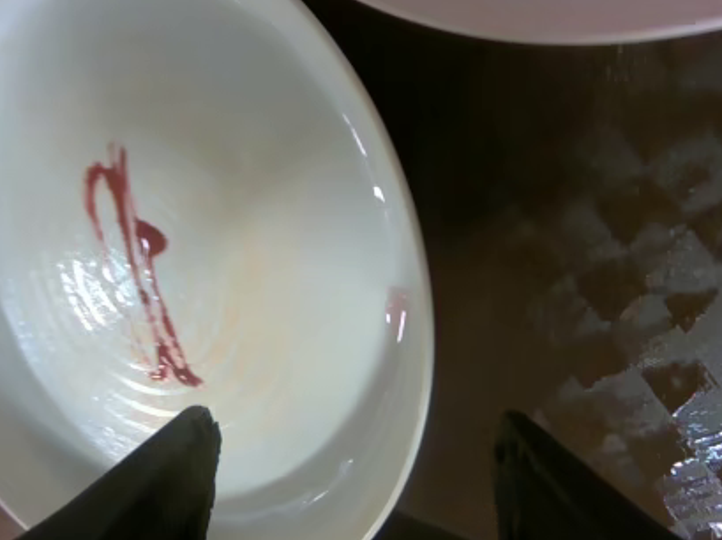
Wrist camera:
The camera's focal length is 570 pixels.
If I nudge the red squiggle horizontally to increase its separation from the gripper, does it move left or right?
=> Left
The red squiggle never gets reached by a sideways scan starting at the image centre if the scan goes which way, left or right?
=> Right
Starting at the middle of the photo, does the path to the white plate at pixel (96, 37) head towards or away from the right border?
=> Away from
